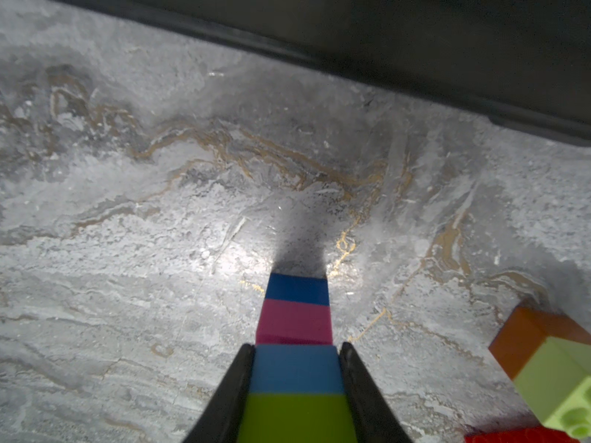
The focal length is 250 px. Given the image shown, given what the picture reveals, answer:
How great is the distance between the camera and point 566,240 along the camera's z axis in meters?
0.117

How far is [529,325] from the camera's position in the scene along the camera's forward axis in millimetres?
124

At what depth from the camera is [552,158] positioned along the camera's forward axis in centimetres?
10.4

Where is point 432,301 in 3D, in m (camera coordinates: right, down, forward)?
(0.074, 0.040, 0.134)

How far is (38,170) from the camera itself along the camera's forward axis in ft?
0.393

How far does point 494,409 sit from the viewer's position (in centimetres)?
16.3

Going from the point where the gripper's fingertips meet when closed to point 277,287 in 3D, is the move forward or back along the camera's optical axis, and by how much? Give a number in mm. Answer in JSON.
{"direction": "forward", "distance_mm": 27}

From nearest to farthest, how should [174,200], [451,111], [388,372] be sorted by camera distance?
[451,111] → [174,200] → [388,372]

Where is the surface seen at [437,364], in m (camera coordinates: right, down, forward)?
(0.087, 0.081, 0.151)

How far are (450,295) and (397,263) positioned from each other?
1.40 inches

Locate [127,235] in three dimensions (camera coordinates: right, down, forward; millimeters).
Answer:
(-87, 7, 130)

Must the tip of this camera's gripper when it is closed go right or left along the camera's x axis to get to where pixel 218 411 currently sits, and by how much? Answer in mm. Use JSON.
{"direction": "left", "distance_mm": 22}

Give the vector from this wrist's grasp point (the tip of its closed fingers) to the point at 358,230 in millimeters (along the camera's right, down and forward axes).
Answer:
(29, -45, 25)

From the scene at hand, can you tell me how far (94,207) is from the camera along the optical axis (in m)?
0.125

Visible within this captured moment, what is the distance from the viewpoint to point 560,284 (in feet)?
0.413

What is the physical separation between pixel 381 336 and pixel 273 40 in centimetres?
14.9

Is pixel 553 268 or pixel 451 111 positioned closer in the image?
pixel 451 111

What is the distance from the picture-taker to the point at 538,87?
9.5cm

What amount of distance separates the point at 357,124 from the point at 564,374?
0.444 ft

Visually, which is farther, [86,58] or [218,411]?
[86,58]

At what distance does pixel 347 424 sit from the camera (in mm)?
67

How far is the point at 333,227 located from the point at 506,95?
0.281 ft

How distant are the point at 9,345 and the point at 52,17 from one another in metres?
0.189

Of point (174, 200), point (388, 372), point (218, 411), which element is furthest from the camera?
point (388, 372)

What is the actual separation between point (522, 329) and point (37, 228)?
25.8 centimetres

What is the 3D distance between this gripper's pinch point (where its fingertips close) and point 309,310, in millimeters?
20

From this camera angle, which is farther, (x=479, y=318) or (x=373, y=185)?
(x=479, y=318)
